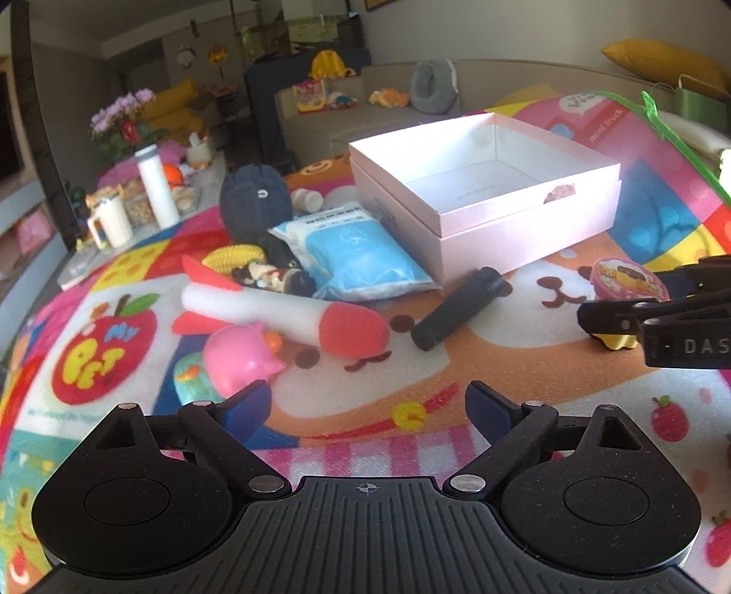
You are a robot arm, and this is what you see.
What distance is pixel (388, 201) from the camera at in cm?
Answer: Approximately 26.7 centimetres
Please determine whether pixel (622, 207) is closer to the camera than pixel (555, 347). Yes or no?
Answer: No
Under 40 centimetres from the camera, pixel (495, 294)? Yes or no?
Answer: Yes
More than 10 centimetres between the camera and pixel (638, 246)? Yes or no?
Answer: Yes
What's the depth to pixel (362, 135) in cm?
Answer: Approximately 117.1 centimetres
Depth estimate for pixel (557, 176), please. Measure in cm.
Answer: Approximately 29.9 centimetres
